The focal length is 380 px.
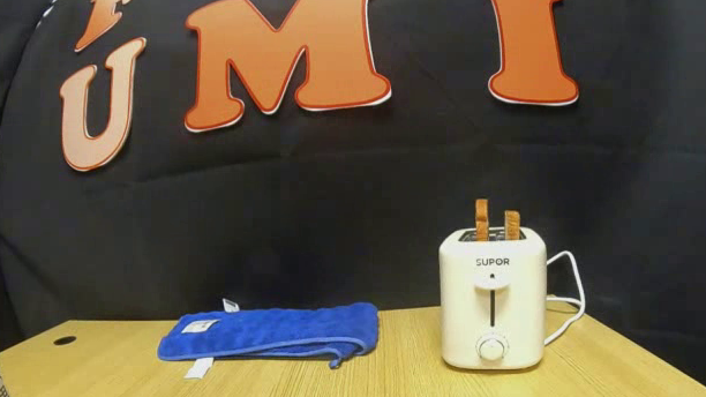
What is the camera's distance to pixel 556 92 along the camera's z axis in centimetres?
50.8

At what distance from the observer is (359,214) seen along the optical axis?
0.596m

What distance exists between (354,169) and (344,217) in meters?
0.090

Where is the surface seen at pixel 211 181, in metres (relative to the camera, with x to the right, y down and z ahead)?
(-0.250, -0.043, 0.628)

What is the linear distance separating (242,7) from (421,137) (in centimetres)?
44.5

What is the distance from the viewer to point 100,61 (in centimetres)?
64.2

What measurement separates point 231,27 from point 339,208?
1.457ft

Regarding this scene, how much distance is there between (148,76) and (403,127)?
516mm

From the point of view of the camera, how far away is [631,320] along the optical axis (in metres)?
0.463

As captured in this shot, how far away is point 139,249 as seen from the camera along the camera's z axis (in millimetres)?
656

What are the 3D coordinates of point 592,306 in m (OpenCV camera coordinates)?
(0.415, 0.190, 0.516)

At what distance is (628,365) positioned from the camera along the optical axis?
0.913ft

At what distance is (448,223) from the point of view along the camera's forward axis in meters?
0.572

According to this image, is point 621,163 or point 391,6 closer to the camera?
point 621,163

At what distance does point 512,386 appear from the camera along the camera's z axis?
0.986ft

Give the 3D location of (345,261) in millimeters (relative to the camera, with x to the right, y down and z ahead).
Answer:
(-13, 118, 607)

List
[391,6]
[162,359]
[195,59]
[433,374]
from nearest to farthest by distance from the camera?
[433,374]
[162,359]
[391,6]
[195,59]

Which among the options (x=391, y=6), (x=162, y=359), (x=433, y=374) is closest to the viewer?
(x=433, y=374)

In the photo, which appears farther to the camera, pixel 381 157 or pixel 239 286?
pixel 239 286

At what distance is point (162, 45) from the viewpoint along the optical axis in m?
0.622

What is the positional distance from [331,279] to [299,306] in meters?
0.086

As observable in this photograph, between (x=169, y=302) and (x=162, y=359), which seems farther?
(x=169, y=302)

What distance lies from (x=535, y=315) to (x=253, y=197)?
48.3 centimetres
